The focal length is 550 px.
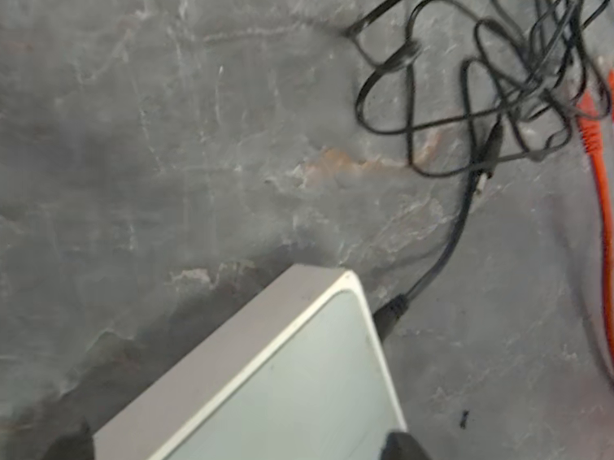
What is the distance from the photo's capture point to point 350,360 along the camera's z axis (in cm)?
16.7

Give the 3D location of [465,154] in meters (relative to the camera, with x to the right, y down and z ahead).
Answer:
(0.069, -0.034, 0.259)

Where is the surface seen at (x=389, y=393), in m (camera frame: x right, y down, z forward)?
(0.023, 0.046, 0.182)

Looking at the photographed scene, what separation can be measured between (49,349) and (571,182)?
0.309m

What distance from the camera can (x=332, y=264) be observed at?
19.5 cm

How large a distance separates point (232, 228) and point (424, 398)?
0.118m

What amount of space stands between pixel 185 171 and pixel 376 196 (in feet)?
0.282

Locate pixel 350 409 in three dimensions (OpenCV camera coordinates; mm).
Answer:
(11, 47, 168)

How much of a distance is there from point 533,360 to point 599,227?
0.117 metres

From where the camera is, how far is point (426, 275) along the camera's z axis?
0.780ft

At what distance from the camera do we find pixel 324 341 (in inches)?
6.25

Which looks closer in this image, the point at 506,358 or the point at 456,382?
the point at 456,382

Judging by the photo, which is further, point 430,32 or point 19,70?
point 430,32

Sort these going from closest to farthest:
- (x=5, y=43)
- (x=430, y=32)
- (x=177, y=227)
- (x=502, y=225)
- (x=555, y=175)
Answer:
(x=5, y=43)
(x=177, y=227)
(x=430, y=32)
(x=502, y=225)
(x=555, y=175)

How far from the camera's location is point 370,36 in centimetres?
20.8

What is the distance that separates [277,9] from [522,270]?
191 millimetres

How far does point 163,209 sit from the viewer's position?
14.5 centimetres

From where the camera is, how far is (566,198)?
0.339 metres

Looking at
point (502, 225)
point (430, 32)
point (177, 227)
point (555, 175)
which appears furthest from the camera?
point (555, 175)

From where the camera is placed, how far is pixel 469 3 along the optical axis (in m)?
0.261

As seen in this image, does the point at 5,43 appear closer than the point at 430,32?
Yes

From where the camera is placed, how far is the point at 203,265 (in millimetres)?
156

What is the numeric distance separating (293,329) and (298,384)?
1.3 centimetres
